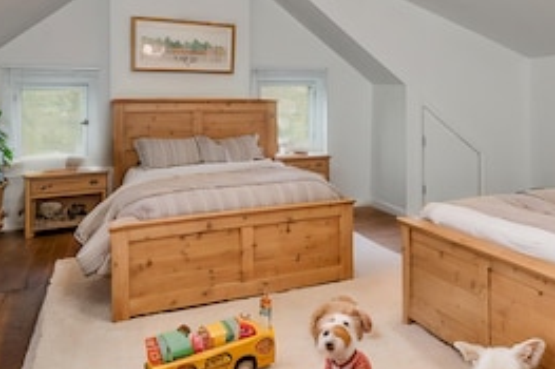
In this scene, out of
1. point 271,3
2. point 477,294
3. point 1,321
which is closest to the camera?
point 477,294

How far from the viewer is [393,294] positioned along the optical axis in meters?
3.51

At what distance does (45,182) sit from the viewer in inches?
204

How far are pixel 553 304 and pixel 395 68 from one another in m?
3.78

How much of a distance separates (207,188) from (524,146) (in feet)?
13.1

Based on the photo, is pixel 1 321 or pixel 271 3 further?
pixel 271 3

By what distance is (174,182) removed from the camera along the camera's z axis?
3767mm

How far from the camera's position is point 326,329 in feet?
7.46

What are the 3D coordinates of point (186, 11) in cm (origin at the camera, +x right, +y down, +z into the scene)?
(-85, -172, 538)

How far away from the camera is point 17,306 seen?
3.64 meters

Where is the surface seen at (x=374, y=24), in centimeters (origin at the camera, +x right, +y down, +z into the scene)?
(101, -165, 535)

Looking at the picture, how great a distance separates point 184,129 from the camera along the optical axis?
5407mm

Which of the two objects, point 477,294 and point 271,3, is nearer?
point 477,294

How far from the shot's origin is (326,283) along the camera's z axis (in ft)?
12.4

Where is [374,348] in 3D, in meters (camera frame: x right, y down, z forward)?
(0.50, 0.80, 2.76)

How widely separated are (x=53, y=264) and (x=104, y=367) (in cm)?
189

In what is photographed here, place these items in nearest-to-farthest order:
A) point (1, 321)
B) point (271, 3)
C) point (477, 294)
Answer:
point (477, 294) < point (1, 321) < point (271, 3)

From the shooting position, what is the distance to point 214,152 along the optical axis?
4921mm

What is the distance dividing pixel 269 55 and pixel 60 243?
275cm

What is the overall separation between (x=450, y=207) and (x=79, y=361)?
198cm

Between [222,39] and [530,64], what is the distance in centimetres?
338

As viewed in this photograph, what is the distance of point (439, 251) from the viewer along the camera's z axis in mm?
2765
